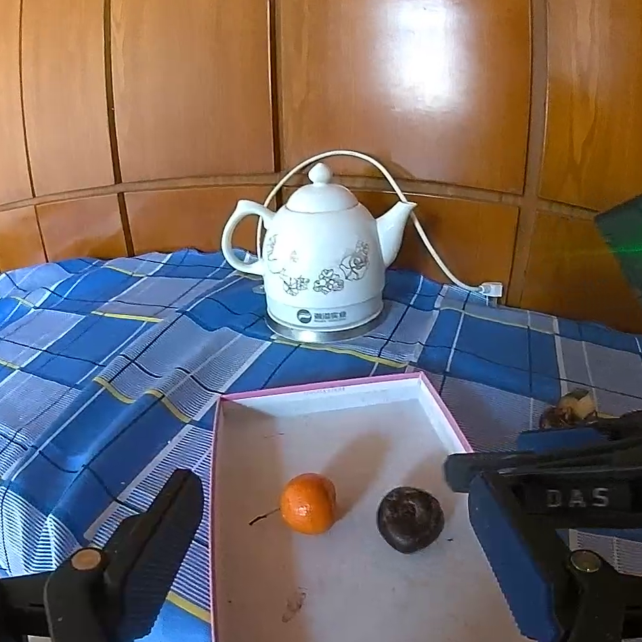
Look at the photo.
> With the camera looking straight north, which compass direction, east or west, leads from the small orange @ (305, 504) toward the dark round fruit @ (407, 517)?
east
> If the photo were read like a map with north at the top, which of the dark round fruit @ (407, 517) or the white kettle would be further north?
the white kettle
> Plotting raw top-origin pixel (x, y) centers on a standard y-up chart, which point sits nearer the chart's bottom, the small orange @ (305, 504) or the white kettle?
the white kettle
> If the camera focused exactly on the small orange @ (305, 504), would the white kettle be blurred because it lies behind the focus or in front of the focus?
behind the focus
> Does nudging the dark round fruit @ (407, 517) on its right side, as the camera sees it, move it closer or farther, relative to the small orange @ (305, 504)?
closer
